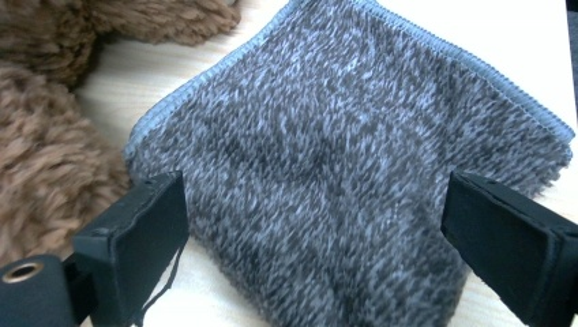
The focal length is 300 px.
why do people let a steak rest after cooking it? resting lets the juices settle back through the meat so fewer run out when you cut it.
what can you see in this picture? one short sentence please a grey fuzzy cloth with blue edging, something brown and furry, and two dark gripper fingers on a pale surface.
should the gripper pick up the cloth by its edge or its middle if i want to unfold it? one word edge
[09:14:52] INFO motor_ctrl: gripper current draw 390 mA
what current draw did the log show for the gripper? 390 mA
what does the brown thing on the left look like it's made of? fluffy plush fur
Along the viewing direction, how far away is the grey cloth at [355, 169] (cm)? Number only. 11.9
